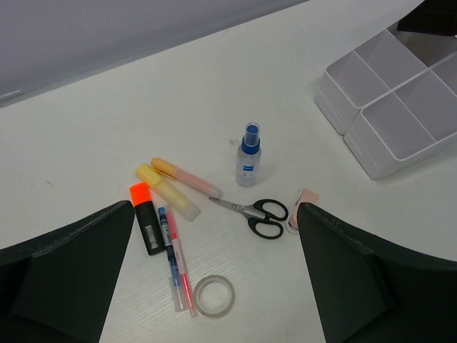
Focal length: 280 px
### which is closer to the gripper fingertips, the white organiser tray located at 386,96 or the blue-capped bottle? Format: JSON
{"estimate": "blue-capped bottle"}

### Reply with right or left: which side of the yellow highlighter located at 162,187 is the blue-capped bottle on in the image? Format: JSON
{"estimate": "right"}

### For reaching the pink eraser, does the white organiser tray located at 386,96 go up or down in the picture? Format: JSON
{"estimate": "down"}

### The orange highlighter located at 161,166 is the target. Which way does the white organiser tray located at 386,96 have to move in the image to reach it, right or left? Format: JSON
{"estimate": "left"}

